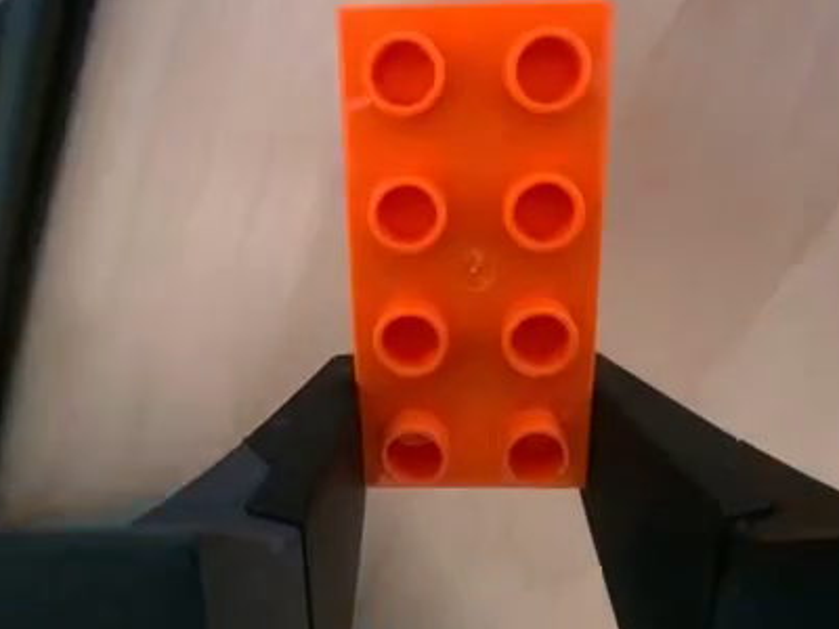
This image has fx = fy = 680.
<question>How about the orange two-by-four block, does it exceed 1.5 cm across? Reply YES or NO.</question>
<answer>YES</answer>
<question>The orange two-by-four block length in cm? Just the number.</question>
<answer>5.7</answer>
